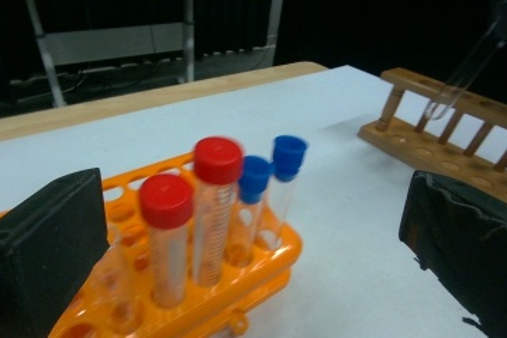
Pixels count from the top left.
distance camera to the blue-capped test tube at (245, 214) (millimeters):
151
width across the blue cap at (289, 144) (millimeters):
14
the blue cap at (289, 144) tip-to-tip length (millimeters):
22
